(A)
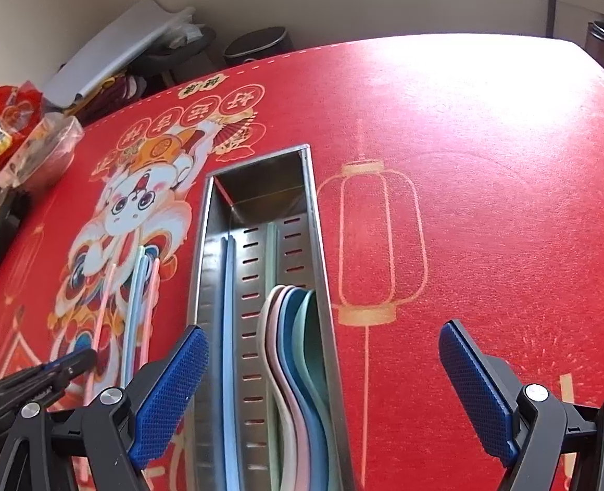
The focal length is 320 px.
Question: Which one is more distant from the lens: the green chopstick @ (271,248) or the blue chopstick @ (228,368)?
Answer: My answer is the green chopstick.

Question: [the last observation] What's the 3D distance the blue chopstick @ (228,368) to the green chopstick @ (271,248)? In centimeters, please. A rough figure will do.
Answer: About 10 cm, straight-line.

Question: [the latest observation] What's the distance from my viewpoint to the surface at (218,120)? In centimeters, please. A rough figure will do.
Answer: Around 41 cm.

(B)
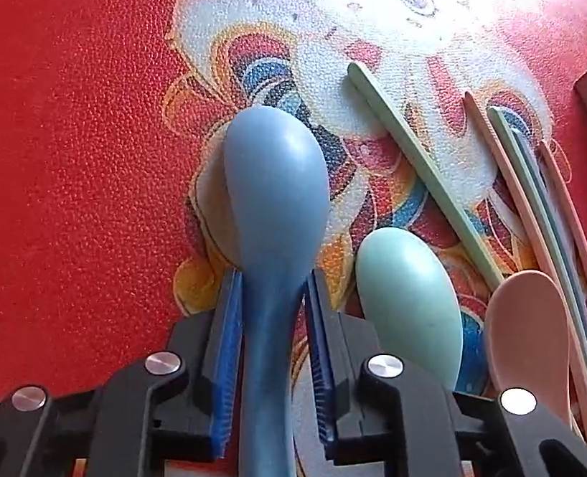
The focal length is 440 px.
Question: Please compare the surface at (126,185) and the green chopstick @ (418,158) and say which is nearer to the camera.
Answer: Closer: the surface at (126,185)

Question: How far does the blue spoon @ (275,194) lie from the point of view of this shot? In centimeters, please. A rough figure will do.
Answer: I'd estimate 12 cm.

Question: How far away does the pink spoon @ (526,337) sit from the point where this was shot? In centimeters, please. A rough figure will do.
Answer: The camera is 15 cm from the pink spoon @ (526,337).

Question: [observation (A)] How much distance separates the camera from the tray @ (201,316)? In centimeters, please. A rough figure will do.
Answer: Depth: 21 cm.

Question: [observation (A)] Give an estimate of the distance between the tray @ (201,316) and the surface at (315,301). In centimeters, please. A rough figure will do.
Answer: My estimate is 8 cm.

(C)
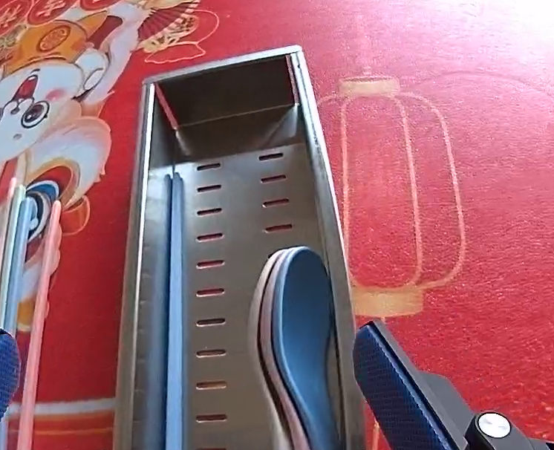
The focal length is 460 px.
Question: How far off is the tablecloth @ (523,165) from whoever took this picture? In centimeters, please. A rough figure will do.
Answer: Roughly 24 cm from the viewpoint.

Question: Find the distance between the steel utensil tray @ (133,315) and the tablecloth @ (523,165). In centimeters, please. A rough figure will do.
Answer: Somewhere around 22 cm.

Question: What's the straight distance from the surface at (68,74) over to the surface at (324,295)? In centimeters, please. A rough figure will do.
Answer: approx 29 cm

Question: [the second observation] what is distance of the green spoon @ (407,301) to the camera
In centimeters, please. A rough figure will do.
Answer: The green spoon @ (407,301) sits about 13 cm away.

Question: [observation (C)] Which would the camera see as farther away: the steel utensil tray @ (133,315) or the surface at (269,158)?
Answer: That would be the surface at (269,158).

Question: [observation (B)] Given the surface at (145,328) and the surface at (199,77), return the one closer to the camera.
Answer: The surface at (145,328) sits closer.

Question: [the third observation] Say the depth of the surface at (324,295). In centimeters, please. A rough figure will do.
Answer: Roughly 19 cm from the viewpoint.

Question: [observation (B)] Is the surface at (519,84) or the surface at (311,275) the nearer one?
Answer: That's the surface at (311,275).

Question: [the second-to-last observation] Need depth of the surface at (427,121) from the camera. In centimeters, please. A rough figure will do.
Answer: Around 18 cm.

